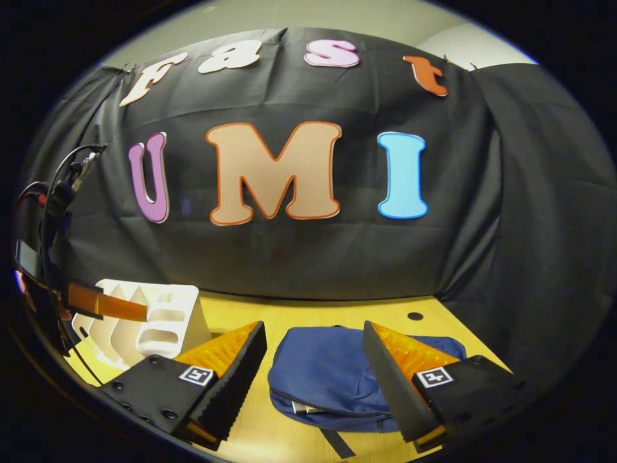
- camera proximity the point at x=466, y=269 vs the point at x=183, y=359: the point at x=183, y=359
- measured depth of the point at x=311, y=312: 0.59 meters
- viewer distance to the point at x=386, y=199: 0.56 meters
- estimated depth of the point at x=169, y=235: 0.55 meters
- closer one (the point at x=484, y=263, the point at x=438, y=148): the point at x=438, y=148
